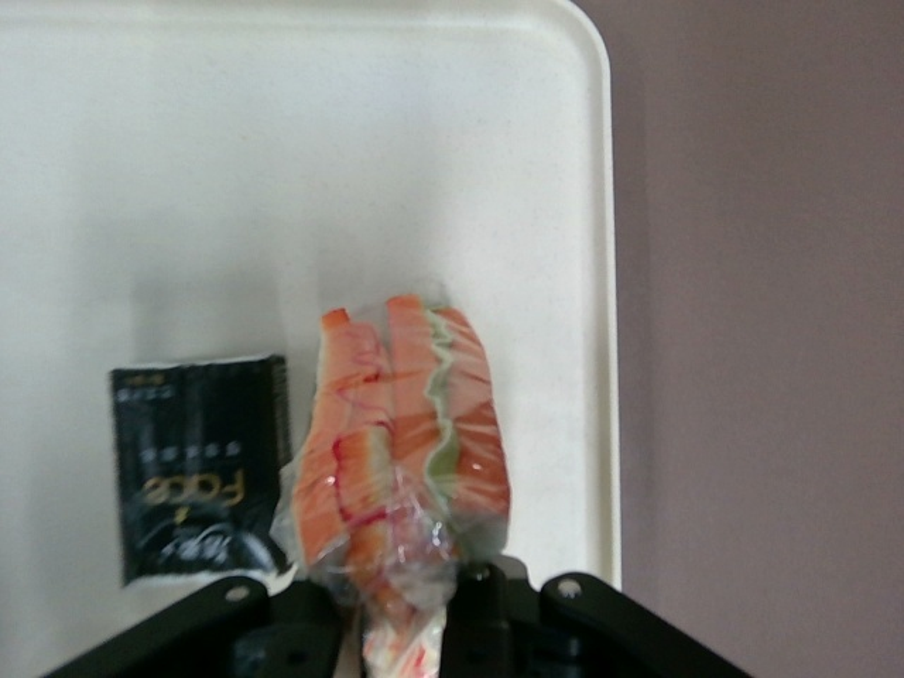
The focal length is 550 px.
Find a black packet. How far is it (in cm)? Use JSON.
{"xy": [189, 488], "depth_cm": 17.5}
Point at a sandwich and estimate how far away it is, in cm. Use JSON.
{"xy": [403, 452], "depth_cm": 12.0}
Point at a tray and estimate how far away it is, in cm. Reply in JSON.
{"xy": [281, 141], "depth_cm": 20.9}
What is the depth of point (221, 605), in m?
0.099
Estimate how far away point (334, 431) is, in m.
0.127
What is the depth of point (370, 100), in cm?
21.1
